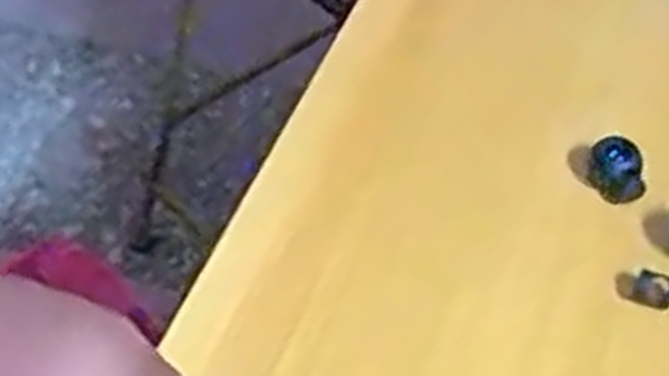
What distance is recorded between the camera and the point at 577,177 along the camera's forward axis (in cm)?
33.4

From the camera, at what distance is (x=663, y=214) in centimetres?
31.9

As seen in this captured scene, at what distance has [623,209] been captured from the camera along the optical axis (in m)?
0.326

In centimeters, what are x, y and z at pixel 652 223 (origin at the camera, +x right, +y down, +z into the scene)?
(9.2, 1.0, 31.9)

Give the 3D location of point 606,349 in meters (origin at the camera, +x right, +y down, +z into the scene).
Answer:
(0.074, 0.044, 0.301)

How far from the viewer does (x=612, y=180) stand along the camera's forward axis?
328 mm

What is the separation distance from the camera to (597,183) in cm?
33.0

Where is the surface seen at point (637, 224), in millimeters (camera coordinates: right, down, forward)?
(88, 11, 322)

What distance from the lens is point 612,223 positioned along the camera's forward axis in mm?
324

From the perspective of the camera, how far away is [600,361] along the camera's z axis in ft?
0.984

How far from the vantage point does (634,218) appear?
1.060 feet

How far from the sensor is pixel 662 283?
300 mm

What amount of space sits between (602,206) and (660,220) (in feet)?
0.060
